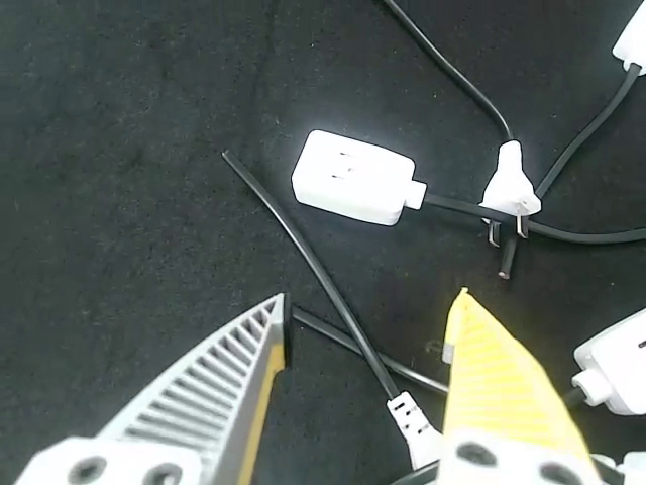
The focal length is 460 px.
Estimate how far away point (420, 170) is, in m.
0.22
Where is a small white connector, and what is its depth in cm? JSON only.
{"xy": [422, 437], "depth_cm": 16.6}
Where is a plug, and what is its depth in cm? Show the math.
Pixel: (359, 181)
Endpoints: (298, 162), (422, 199)
Apparent size = sqrt((422 - 298)^2 + (199 - 162)^2) = 129 px
Real size ≈ 5.6 cm
Distance = focal length * real size / apparent size = 460 * 5.6 / 129 = 20.0 cm
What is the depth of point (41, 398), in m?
0.19
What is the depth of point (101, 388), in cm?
19.1
